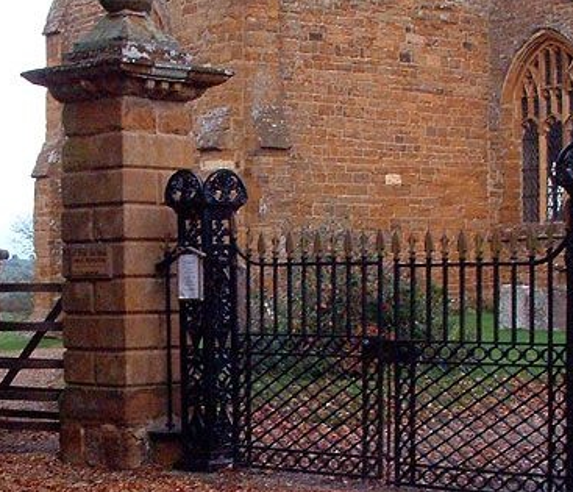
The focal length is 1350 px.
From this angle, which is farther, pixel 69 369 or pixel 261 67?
pixel 261 67

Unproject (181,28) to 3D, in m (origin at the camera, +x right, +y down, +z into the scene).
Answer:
(-1.86, -3.86, 23.95)

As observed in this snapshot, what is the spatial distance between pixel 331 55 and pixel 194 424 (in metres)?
14.4

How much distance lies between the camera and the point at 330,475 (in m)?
10.2

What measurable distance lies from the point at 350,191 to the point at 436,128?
2628 millimetres

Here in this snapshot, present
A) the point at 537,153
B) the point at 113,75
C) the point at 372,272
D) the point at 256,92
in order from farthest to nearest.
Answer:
the point at 537,153 → the point at 256,92 → the point at 372,272 → the point at 113,75

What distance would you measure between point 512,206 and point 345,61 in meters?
4.93

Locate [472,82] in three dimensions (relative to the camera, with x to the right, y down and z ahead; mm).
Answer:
(3532, -3126, 26123)

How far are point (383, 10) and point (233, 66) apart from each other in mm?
3419

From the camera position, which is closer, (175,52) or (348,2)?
(175,52)

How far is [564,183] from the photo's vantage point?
8381 mm

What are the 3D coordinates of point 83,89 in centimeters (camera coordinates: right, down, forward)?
(-157, -121, 1040)

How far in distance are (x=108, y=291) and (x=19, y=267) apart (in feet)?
97.4

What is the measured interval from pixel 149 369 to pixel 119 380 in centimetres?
26

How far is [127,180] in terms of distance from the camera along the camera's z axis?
1031cm

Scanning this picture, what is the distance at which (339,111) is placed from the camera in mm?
24038

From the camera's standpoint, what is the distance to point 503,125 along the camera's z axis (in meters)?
26.6

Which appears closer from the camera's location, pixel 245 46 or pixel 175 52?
pixel 175 52

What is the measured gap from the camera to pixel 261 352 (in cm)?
1014

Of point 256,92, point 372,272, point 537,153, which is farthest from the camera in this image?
point 537,153

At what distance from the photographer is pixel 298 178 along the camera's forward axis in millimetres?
23282

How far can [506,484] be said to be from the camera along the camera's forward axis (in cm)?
904

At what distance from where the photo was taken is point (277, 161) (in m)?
22.8
